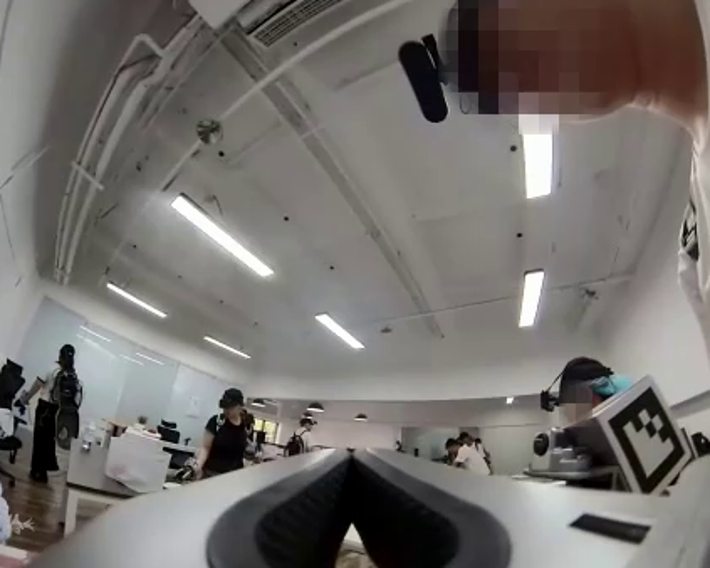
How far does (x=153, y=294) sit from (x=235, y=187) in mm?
3382

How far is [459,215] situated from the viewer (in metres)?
2.620

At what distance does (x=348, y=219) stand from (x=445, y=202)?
1068mm

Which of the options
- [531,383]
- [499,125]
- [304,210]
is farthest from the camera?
[531,383]

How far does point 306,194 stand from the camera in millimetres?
2666

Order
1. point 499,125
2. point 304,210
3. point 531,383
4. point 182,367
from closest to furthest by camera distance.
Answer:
1. point 499,125
2. point 304,210
3. point 531,383
4. point 182,367

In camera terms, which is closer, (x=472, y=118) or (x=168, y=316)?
(x=472, y=118)

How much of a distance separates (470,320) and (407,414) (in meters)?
2.057

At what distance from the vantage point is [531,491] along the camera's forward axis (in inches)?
2.08

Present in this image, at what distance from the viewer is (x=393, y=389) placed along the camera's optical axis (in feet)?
13.855

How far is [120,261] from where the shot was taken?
3.725 meters

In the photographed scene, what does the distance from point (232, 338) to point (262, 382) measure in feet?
3.970

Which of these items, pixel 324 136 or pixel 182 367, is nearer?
pixel 324 136

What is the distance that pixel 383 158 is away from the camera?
2.228m

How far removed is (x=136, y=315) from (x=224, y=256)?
239.8 cm

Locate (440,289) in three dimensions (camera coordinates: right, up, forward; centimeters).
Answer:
(128.0, -7.2, 373.1)

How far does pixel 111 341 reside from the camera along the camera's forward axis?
332.1cm

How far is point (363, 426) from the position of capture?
14.058ft

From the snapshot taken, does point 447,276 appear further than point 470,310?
No

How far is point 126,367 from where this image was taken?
3.405 m

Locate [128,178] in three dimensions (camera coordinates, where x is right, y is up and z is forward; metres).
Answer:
(-2.793, 1.434, 2.458)

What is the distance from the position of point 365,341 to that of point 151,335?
4256 millimetres

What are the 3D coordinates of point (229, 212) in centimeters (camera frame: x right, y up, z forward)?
(-154.8, 92.7, 294.6)
